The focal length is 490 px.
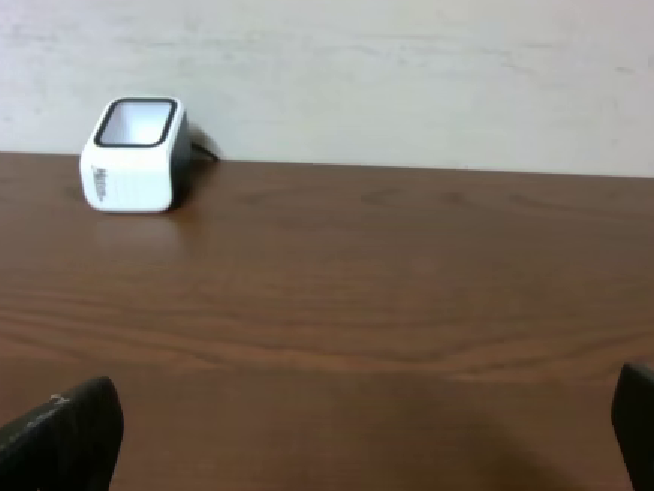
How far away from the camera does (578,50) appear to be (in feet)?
1.685

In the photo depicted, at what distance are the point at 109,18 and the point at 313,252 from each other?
14.33 inches

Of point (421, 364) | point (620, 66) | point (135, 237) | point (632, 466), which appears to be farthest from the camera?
point (620, 66)

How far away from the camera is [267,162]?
618mm

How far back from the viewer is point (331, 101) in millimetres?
573

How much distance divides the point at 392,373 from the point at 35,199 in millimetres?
434

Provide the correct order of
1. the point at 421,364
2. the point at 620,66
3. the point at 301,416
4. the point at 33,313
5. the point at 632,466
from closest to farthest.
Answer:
the point at 632,466
the point at 301,416
the point at 421,364
the point at 33,313
the point at 620,66

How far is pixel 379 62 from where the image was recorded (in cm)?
54.4

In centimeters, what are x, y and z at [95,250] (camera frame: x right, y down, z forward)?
(-20.7, 0.5, 44.8)

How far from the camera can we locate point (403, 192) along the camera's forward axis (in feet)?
1.770

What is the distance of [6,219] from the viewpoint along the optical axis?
1.634 ft

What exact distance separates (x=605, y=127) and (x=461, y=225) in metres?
0.242

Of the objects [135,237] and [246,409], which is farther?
[135,237]

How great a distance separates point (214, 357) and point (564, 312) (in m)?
0.262

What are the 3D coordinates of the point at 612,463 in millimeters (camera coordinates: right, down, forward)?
(158, 120, 257)

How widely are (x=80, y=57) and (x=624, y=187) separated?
65.5 cm

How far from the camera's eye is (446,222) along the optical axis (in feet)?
1.584

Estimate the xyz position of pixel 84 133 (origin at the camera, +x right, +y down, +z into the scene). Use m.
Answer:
(-0.305, -0.141, 0.627)

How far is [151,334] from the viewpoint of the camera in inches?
13.92

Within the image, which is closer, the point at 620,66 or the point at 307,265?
the point at 307,265

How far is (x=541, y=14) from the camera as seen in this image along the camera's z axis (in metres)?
0.500

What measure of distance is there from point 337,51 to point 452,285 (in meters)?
0.305

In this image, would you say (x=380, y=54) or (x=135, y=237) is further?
(x=380, y=54)
